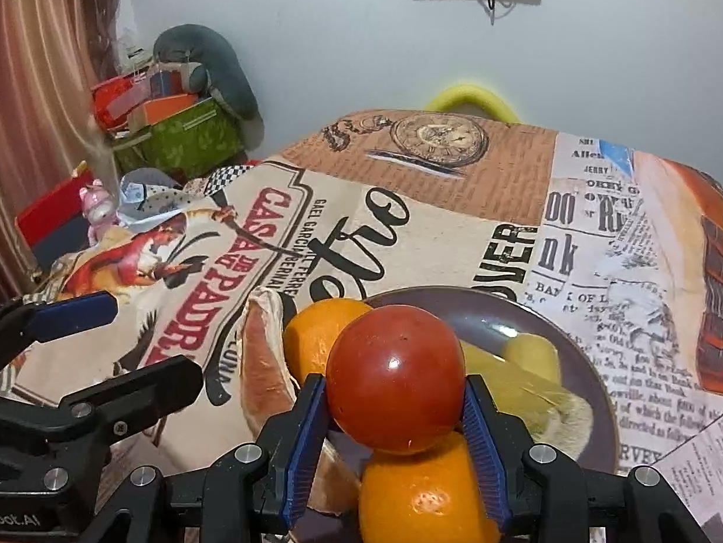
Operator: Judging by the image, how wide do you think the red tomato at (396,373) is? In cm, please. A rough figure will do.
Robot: 4 cm
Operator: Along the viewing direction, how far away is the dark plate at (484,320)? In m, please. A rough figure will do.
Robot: 0.23 m
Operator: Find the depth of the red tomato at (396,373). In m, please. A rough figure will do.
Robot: 0.10 m
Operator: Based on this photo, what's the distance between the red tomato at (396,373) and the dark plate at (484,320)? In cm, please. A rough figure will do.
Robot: 14 cm
